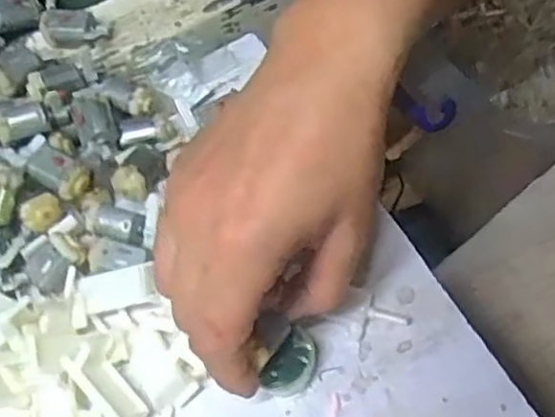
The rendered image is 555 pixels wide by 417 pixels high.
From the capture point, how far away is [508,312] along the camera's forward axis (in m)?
0.403

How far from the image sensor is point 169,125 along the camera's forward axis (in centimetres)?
38.3

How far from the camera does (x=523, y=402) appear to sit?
1.013 ft

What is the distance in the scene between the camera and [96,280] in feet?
1.115

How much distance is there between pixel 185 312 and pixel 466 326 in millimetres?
133

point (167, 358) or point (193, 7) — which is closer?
point (167, 358)

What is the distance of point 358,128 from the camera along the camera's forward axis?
26.9 cm

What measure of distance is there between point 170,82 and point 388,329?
183mm

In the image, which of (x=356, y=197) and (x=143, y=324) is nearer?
(x=356, y=197)

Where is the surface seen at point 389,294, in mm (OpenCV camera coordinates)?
(54, 41, 338)

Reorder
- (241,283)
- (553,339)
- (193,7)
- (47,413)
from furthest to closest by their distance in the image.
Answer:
(193,7) → (553,339) → (47,413) → (241,283)

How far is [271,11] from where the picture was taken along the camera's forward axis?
0.435 meters

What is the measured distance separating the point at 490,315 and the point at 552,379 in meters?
0.052

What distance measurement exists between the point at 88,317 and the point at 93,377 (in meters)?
0.031

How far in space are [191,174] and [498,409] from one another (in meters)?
0.169

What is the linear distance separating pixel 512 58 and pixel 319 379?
76.7 centimetres

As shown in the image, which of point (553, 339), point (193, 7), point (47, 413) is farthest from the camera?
point (193, 7)

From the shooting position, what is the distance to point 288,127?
263 millimetres

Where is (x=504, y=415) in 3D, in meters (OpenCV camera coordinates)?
(0.101, 0.092, 0.308)

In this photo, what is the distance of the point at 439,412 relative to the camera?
31.1 centimetres

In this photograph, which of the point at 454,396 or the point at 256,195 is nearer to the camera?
the point at 256,195

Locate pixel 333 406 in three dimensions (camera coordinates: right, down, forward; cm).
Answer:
(2.5, 9.0, 31.8)

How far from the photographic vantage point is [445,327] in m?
0.328
